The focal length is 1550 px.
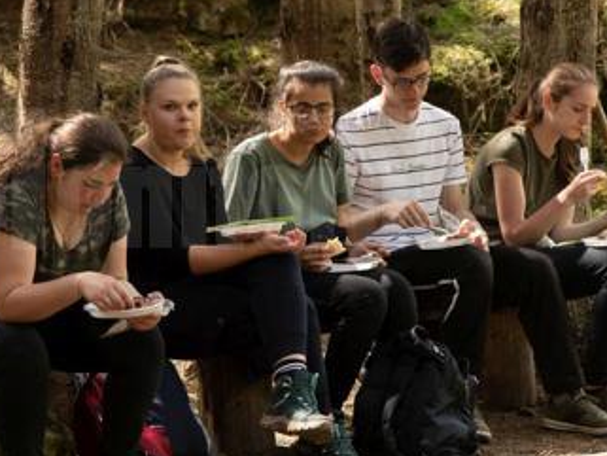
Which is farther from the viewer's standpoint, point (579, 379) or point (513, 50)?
point (513, 50)

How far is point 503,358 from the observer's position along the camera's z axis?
6937 mm

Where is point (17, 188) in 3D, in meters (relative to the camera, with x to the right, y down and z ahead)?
(-0.89, -0.12, 4.80)

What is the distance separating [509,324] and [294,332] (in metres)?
1.76

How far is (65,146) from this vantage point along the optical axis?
483 centimetres

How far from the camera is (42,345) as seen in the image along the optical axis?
4771 mm

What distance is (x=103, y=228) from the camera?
507 cm

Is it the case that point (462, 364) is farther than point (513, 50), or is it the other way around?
point (513, 50)

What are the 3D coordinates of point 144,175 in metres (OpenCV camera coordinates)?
(-0.57, -0.19, 5.55)

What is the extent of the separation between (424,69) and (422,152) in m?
0.36

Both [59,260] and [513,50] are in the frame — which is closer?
[59,260]

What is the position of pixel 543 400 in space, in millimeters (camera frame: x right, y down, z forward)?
(1074, 771, 7107)

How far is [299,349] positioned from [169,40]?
222 inches

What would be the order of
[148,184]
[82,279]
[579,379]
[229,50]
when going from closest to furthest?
[82,279] < [148,184] < [579,379] < [229,50]

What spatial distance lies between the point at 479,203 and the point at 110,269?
2.25 meters

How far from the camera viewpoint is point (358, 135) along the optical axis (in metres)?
6.42

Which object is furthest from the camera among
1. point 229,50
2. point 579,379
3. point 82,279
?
point 229,50

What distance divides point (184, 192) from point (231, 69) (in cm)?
513

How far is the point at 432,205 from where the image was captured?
6499mm

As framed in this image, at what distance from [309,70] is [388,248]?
0.87m

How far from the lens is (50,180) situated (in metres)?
4.89

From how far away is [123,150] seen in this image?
4880 mm

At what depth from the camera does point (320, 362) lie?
5.60 meters
